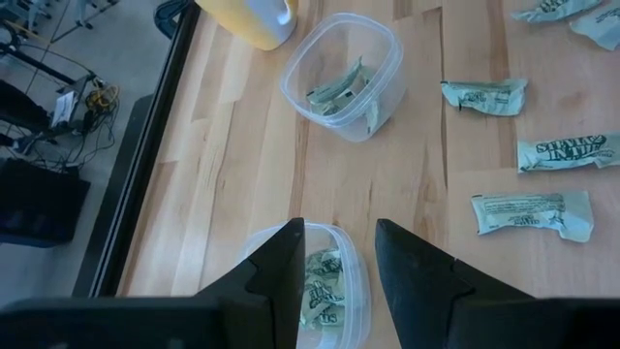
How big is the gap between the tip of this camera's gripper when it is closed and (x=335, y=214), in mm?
144

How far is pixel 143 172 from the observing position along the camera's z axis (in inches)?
15.90

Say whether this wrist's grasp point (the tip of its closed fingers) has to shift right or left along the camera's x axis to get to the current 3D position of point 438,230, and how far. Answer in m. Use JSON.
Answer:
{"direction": "right", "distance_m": 0.074}

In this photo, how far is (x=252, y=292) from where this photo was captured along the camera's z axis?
59 millimetres

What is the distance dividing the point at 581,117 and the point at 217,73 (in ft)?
1.231

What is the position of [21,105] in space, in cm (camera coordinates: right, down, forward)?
(-252.9, -62.7, 269.9)

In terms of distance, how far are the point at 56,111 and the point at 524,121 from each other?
365.8 centimetres

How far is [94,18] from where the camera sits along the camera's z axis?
11.748 feet

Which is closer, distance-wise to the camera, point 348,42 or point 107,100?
point 348,42

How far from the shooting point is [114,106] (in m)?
2.589

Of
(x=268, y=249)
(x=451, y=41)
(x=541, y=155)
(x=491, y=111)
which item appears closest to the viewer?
(x=268, y=249)

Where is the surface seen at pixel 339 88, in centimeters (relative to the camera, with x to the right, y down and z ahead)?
(2.2, -7.2, 25.6)

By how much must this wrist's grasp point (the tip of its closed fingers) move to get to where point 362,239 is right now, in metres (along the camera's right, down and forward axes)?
(0.027, 0.028, 0.125)

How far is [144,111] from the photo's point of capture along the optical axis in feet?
7.563

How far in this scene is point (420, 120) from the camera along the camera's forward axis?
243mm

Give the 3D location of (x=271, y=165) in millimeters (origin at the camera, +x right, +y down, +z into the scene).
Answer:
(-40, -12, 306)

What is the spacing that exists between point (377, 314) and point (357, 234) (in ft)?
0.187

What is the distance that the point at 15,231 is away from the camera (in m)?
1.976

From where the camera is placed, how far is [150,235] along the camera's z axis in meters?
0.365

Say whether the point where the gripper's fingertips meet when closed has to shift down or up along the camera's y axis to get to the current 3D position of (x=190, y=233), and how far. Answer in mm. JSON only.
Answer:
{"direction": "down", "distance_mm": 40}

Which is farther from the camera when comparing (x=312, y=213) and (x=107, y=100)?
(x=107, y=100)

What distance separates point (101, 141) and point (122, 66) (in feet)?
2.460

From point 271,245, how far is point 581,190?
0.624 feet

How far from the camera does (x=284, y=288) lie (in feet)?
0.223

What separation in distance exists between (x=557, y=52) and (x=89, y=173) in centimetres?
292.0

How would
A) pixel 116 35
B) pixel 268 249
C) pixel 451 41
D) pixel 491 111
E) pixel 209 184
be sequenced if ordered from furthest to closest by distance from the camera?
pixel 116 35 > pixel 209 184 > pixel 451 41 > pixel 491 111 > pixel 268 249

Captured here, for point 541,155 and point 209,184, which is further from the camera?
point 209,184
